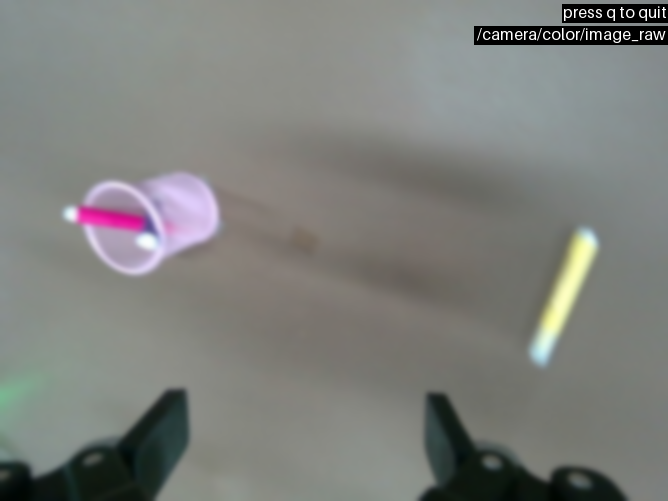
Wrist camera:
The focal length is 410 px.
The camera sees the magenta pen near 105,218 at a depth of 38.2cm.
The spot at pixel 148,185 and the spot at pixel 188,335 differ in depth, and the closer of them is the spot at pixel 148,185.
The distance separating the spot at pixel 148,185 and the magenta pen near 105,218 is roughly 5.1cm.
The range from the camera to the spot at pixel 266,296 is 47.1cm.
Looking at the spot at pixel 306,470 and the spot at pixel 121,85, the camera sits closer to the spot at pixel 121,85.
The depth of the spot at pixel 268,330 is 48.5cm.
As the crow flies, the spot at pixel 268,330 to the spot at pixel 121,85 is 32.1cm.
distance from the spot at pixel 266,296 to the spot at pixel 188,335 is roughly 13.7cm
